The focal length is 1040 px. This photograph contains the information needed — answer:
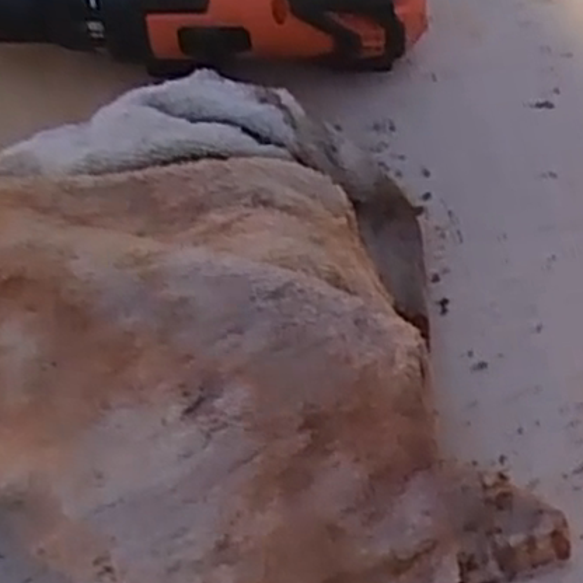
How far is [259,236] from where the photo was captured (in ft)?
1.043

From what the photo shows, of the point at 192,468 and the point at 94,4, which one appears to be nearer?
the point at 192,468

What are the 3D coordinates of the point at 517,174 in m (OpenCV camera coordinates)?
(0.085, -0.044, 0.384)

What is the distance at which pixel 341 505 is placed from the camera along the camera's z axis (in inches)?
10.99

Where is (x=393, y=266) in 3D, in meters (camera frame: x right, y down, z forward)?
(0.035, -0.009, 0.361)

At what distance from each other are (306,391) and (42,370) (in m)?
0.077

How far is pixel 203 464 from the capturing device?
0.933 feet

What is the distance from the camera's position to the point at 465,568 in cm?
31.3

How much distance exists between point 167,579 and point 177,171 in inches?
5.03

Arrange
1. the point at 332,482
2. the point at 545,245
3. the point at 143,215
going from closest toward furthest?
the point at 332,482 → the point at 143,215 → the point at 545,245

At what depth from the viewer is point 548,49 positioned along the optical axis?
0.412m

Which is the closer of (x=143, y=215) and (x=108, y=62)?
(x=143, y=215)

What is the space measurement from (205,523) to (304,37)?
18.7 centimetres

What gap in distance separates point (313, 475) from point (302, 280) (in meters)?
0.054

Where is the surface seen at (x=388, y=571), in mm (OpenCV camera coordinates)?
(26, 74, 280)

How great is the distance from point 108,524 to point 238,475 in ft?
0.116

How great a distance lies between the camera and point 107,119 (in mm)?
357

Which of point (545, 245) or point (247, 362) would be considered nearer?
point (247, 362)

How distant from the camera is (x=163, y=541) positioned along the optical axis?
11.02 inches

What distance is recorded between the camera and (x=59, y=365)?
307 mm

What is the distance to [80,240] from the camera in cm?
31.5

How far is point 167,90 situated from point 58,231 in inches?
2.73

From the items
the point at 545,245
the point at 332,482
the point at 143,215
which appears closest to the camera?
the point at 332,482
